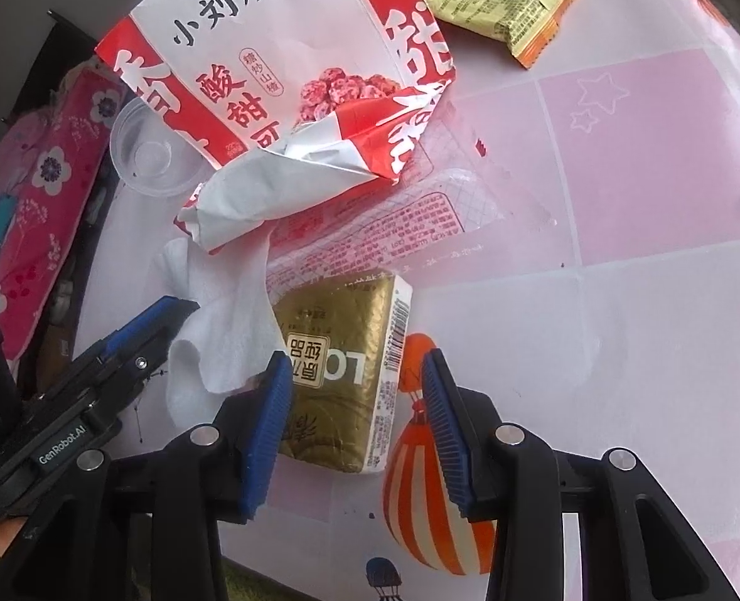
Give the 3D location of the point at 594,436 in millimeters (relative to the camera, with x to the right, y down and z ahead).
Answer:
(90, 56, 130)

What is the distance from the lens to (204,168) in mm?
249

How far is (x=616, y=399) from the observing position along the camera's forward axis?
0.13 m

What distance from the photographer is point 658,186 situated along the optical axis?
129mm

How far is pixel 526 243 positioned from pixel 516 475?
11.8 centimetres

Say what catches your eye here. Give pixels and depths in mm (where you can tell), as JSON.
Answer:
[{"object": "gold tissue pack", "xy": [341, 376]}, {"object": "clear printed wrapper", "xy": [410, 225]}, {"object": "clear plastic cup", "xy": [147, 156]}, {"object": "pink floral bag", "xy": [41, 206], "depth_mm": 1348}]

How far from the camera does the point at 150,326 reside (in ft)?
0.61

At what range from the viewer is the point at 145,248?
257 mm

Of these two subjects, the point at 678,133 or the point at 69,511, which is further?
the point at 678,133

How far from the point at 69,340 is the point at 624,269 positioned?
2216 millimetres

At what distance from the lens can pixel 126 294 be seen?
0.833 feet

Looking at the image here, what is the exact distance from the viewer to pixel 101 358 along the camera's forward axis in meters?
0.17

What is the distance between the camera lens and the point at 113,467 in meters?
0.06

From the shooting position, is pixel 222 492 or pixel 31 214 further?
pixel 31 214

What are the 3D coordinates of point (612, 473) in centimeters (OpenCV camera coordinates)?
(4.8, 3.5, 6.0)

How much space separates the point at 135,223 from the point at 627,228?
0.34 meters

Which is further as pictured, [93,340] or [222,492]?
[93,340]

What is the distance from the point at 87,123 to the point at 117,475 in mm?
2277
